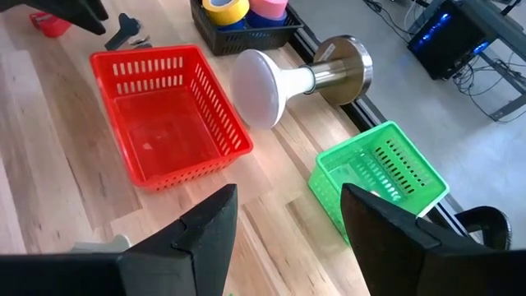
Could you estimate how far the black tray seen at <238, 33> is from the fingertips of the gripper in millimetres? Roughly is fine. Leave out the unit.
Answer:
320
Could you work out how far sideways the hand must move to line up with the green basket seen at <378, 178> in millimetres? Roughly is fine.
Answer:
right 143
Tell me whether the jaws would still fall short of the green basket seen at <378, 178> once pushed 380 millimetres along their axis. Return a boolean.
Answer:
False
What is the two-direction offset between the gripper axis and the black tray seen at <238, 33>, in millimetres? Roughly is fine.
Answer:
left 53; up 75
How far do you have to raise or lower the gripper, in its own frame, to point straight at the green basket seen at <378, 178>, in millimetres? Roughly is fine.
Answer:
down 115
